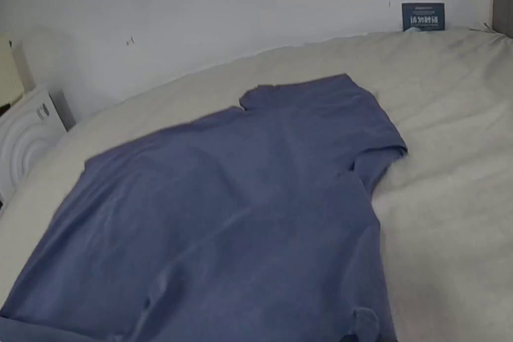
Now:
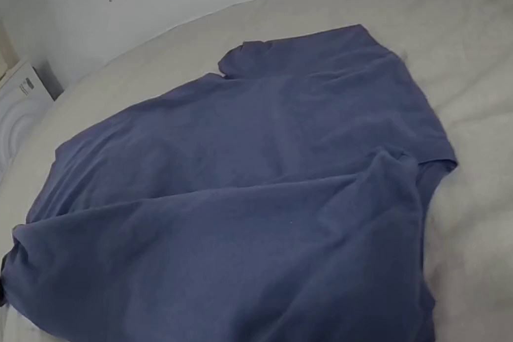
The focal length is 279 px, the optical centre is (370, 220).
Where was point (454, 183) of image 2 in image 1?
[404, 162]
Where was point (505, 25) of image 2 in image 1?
[456, 66]
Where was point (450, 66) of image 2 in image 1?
[409, 98]
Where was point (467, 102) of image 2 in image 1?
[418, 118]
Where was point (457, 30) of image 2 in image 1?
[418, 74]
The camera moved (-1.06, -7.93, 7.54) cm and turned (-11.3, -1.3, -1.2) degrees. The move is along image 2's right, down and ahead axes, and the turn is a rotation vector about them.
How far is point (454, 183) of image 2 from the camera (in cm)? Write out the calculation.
In image 1: (404, 162)
Lens distortion: small
With the camera's turn undone = (404, 162) rotated by (11.3, 1.3, 1.2) degrees = (415, 102)
Shift in y = 102 - 183 = -81 px
Pixels from centre = 102 - 220 = -118 px
Depth = (focal length × move down - pixels from centre × move ahead) / shift = (279 × (-7.93) - (-118) × 7.54) / (-81) = (-2212.47 - (-889.72)) / (-81) = -1322.75 / (-81) = 16.3 cm
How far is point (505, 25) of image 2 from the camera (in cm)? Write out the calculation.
In image 1: (456, 66)
Lens distortion: too large to triangulate
Estimated depth ≈ 25.6 cm
